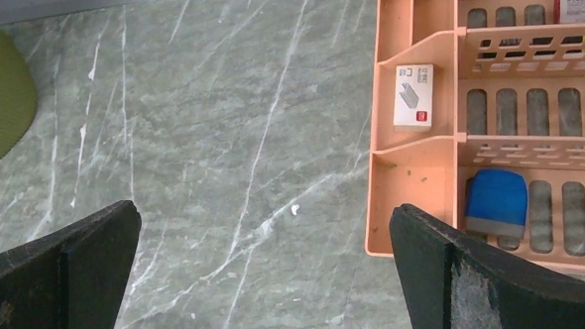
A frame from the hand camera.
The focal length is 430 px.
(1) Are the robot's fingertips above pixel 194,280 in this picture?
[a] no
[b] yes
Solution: b
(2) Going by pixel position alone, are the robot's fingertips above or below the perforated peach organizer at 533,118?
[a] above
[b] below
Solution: b
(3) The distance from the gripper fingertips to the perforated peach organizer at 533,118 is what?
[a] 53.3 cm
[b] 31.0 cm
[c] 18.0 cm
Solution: b
